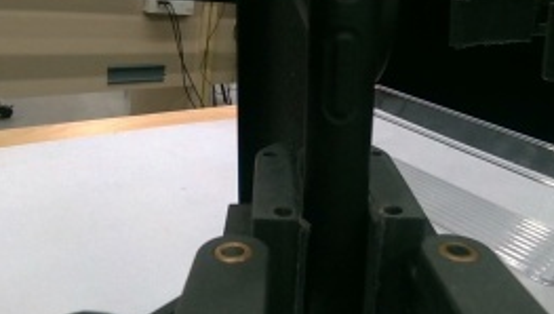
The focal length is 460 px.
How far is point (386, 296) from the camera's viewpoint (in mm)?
78

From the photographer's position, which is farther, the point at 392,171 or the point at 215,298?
the point at 392,171

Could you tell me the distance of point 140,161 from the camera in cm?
41.8

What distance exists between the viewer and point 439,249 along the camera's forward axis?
0.07m

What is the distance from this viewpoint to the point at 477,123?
1.412 feet

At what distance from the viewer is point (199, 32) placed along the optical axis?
166.5 cm

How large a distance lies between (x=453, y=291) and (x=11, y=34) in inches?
58.82

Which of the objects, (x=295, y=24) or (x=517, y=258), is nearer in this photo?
(x=295, y=24)

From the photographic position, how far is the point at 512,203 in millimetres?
349

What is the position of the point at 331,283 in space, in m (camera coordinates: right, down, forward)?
(0.010, 0.022, 0.080)

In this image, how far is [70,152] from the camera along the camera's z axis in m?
0.41

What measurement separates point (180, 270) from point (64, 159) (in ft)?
0.61

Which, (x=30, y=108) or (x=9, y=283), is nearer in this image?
(x=9, y=283)

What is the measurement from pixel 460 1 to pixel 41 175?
326 mm

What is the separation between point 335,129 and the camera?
73mm

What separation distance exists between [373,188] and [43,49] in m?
1.50

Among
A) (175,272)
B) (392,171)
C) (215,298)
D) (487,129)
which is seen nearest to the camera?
(215,298)

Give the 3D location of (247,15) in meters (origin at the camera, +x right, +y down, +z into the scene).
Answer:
(-0.007, -0.034, 0.108)

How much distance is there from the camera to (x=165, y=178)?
1.290 ft

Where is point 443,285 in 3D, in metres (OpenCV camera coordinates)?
(0.023, 0.018, 0.064)

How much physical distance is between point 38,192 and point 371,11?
1.108ft

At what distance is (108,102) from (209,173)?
4.310 feet

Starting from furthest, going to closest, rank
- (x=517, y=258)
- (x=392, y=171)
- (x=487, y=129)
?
(x=487, y=129), (x=517, y=258), (x=392, y=171)
